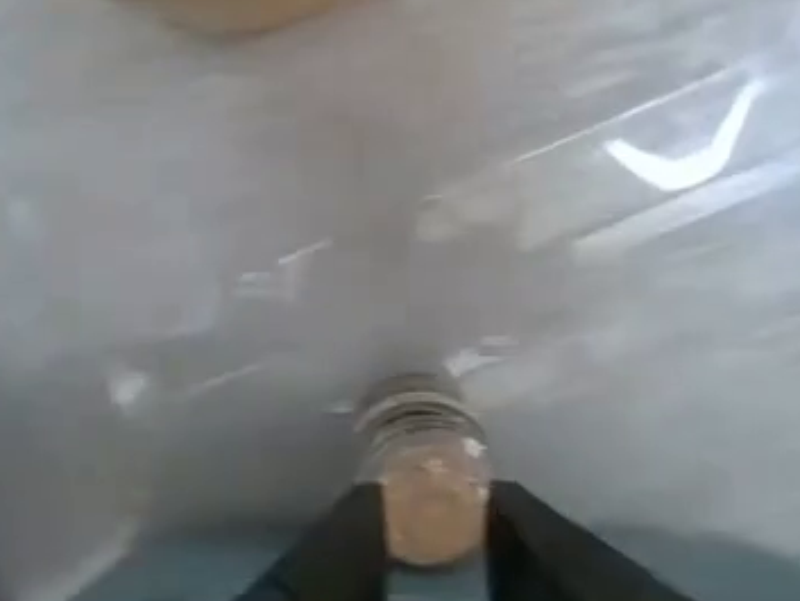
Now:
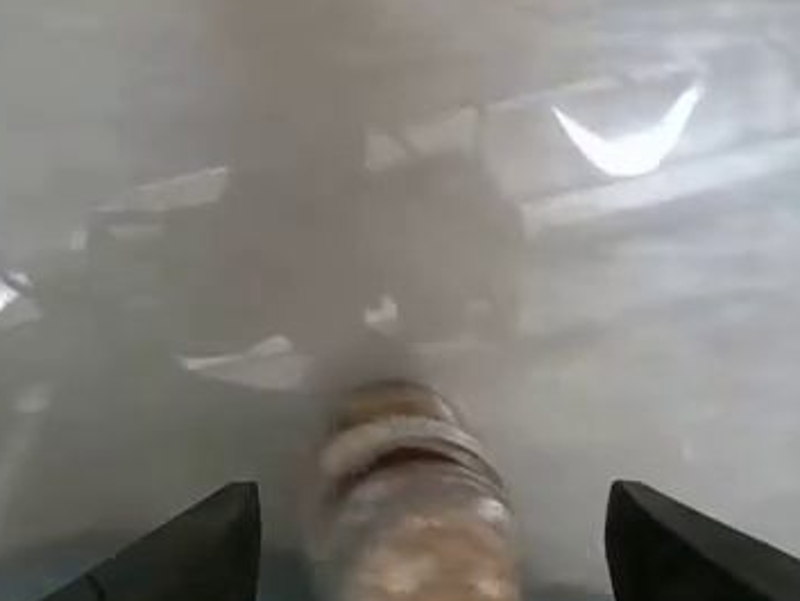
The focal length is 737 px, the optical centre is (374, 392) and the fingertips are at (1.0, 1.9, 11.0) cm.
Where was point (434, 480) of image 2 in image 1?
[426, 429]
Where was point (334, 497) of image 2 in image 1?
[362, 449]
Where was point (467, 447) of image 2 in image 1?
[458, 410]
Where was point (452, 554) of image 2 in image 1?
[440, 476]
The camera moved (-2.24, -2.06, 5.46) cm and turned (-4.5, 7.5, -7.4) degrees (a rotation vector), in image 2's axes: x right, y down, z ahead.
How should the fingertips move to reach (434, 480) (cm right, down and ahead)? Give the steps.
Same point in image 1: (426, 429)
Lens distortion: small
Without the rotation = (426, 429) rotated by (4.5, -7.5, 7.4) degrees = (328, 371)
Shift in y = 371 − 480 = -109 px
Pixels from centre = 371 − 392 = -21 px
Depth = (focal length × move down − pixels from centre × move ahead) / shift = (737 × (-2.06) − (-21) × 5.46) / (-109) = (-1518.22 − (-114.66)) / (-109) = -1403.56 / (-109) = 12.9 cm
Right of the camera = (x − centre x) × depth / focal length = (434 − 374) × 12.9 / 737 = 1.1 cm
Down from the camera = (y − centre y) × depth / focal length = (480 − 392) × 12.9 / 737 = 1.5 cm
Offset = (right, down, depth) − fingertips = (1.1, 1.5, 12.9) − (1.0, 1.9, 11.0) = (0.1, -0.4, 1.9) cm
Is that point where the fingertips would close? no
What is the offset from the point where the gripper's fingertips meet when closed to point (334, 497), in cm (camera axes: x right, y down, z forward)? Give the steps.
Same point in image 1: (362, 449)
Lens distortion: small
Without the rotation = (362, 449) rotated by (4.5, -7.5, 7.4) degrees = (262, 383)
Shift in y = 383 − 497 = -114 px
Pixels from centre = 383 − 392 = -9 px
Depth = (focal length × move down − pixels from centre × move ahead) / shift = (737 × (-2.06) − (-9) × 5.46) / (-114) = (-1518.22 − (-49.14)) / (-114) = -1469.08 / (-114) = 12.9 cm
Right of the camera = (x − centre x) × depth / focal length = (334 − 374) × 12.9 / 737 = -0.7 cm
Down from the camera = (y − centre y) × depth / focal length = (497 − 392) × 12.9 / 737 = 1.8 cm
Offset = (right, down, depth) − fingertips = (-0.7, 1.8, 12.9) − (1.0, 1.9, 11.0) = (-1.7, -0.1, 1.9) cm
Is that point where the fingertips would close? no
